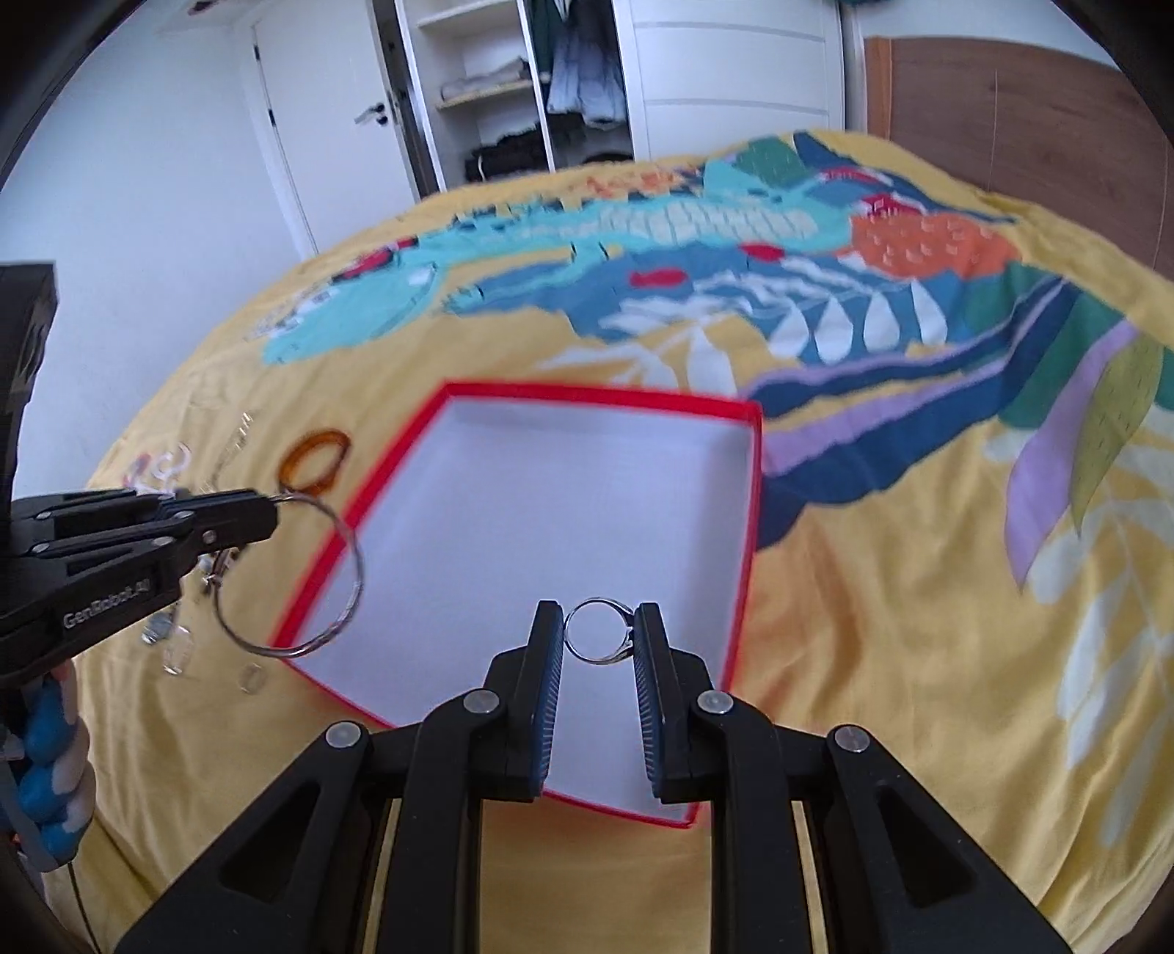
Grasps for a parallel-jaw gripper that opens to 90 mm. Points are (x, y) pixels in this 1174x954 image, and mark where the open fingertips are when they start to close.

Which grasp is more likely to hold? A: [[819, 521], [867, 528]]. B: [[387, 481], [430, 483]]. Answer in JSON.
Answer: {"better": "B", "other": "misses"}

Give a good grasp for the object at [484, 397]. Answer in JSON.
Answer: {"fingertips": [[726, 500], [776, 508]]}

